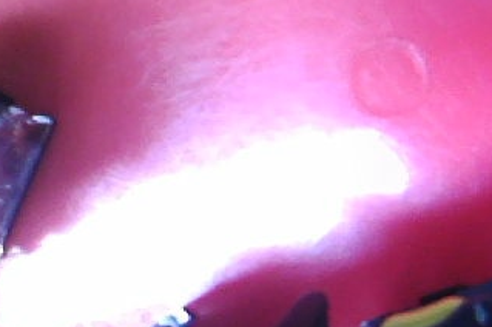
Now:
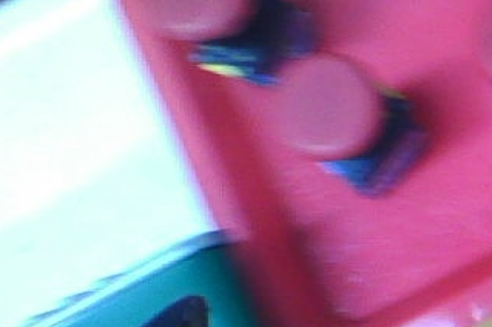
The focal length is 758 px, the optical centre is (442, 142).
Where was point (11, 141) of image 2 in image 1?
out of view
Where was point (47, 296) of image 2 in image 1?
out of view
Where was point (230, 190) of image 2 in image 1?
out of view
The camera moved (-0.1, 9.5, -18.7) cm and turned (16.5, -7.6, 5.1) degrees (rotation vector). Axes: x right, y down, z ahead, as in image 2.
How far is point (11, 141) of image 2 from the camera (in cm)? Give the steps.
In image 1: out of view, so can't triangulate
Depth by eye ~ 35.9 cm
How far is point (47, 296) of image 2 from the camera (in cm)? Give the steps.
In image 1: out of view, so can't triangulate
Depth by eye ~ 34.0 cm
